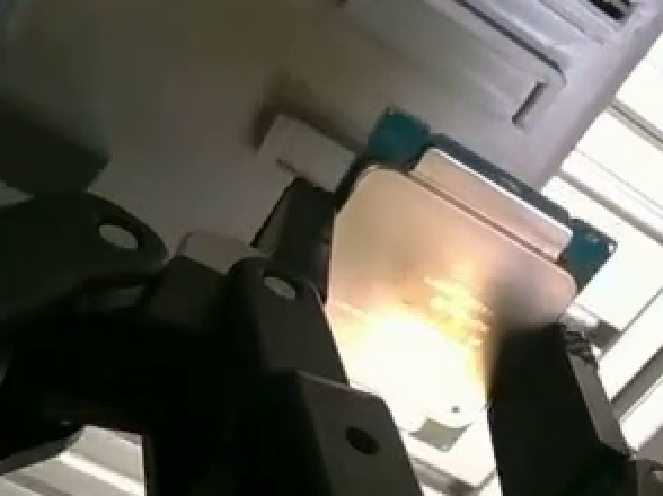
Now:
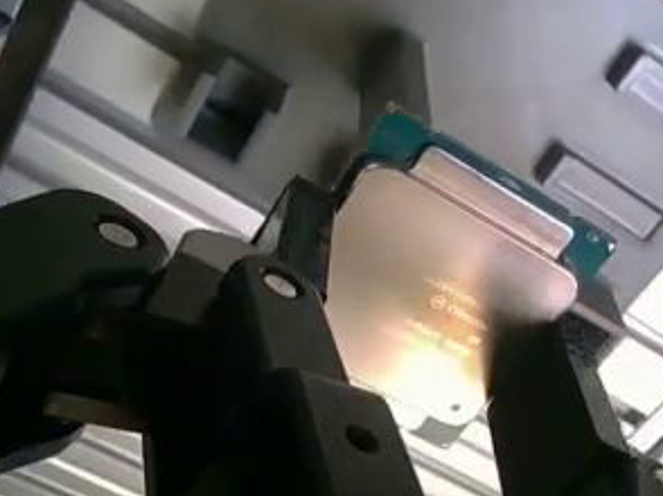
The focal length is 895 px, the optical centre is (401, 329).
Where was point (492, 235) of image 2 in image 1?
moved
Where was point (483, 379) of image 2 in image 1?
moved
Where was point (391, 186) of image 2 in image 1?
moved
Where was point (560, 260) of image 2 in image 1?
moved
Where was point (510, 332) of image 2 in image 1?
moved
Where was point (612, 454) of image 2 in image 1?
on the gripper
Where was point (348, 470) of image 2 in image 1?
on the gripper
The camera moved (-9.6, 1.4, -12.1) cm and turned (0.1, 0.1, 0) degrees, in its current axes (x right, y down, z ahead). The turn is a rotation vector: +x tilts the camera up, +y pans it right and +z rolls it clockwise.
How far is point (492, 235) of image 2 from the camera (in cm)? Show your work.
In image 1: it moved, so can't triangulate
Estimated depth ≈ 14.1 cm
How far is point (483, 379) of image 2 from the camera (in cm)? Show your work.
In image 1: it moved, so can't triangulate
Estimated depth ≈ 15.6 cm
